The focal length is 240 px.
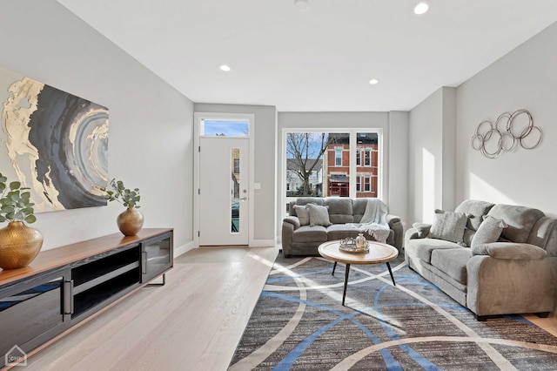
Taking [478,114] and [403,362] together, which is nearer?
[403,362]

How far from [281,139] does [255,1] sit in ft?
10.3

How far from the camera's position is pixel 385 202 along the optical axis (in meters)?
4.93

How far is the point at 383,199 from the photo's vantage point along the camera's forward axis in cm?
497

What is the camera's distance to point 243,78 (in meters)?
3.43

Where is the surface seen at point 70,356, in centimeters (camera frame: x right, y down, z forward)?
(-143, 117, 166)

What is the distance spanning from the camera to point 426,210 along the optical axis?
4188 mm

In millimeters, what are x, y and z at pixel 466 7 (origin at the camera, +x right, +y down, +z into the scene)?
(1582, -1501, 2045)

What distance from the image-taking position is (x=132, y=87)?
2.91 m

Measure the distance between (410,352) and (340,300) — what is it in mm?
794

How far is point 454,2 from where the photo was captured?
1990 mm

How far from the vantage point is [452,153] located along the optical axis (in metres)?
3.75

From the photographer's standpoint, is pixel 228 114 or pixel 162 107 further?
pixel 228 114

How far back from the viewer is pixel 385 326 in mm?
1979

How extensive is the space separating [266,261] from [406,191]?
3145 mm

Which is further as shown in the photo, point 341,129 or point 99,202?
point 341,129

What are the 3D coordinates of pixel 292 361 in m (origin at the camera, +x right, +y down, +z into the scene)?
(0.09, 1.16, 1.59)

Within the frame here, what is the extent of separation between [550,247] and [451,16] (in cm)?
226

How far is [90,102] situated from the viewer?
7.59 feet

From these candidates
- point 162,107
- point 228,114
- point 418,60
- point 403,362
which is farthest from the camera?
point 228,114

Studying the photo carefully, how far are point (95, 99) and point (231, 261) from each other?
262 centimetres

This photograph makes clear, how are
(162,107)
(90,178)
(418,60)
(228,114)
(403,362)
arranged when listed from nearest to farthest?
(403,362)
(90,178)
(418,60)
(162,107)
(228,114)

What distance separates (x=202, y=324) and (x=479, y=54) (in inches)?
160
